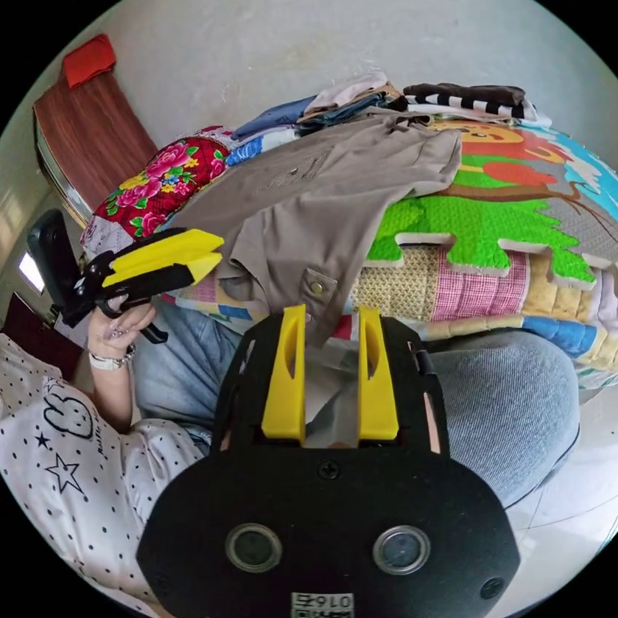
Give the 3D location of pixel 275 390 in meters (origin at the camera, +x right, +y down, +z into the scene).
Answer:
(-0.013, 0.029, 0.072)

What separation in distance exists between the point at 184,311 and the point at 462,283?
26.43 inches

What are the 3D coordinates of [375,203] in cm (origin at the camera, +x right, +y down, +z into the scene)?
(6.4, -10.5, 18.5)

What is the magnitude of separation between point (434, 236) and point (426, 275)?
40 millimetres

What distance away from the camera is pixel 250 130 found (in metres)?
0.773

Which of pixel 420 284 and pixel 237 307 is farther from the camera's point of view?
pixel 237 307

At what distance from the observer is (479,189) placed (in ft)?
0.524

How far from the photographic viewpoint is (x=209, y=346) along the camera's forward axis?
663 mm

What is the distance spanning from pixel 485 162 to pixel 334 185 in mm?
230

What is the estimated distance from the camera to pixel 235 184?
603 mm

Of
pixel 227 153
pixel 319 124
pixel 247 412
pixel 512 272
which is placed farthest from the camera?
pixel 227 153

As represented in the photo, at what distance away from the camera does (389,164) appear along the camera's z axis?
24.3 cm

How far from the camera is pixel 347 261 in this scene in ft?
0.618

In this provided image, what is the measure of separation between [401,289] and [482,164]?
23.4cm

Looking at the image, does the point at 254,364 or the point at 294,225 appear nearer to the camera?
the point at 254,364

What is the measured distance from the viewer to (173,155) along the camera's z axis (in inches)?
35.08

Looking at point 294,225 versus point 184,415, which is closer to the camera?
point 294,225

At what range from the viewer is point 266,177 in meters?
0.479

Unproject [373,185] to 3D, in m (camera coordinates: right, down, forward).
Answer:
(0.076, -0.149, 0.217)

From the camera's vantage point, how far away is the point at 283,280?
237 millimetres

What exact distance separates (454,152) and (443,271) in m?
0.218

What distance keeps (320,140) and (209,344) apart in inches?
29.98

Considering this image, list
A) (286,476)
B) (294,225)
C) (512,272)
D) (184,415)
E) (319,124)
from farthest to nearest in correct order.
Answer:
1. (319,124)
2. (184,415)
3. (294,225)
4. (512,272)
5. (286,476)
